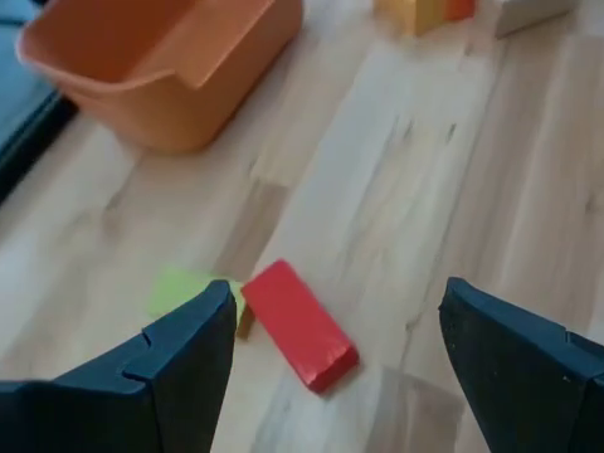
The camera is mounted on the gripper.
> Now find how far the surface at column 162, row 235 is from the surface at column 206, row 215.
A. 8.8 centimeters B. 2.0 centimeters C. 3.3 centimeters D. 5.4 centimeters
C
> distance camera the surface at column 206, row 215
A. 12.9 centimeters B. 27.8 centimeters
B
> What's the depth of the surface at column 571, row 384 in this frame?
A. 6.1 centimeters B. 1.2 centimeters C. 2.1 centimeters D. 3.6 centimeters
A
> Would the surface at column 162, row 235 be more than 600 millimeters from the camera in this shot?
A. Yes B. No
B
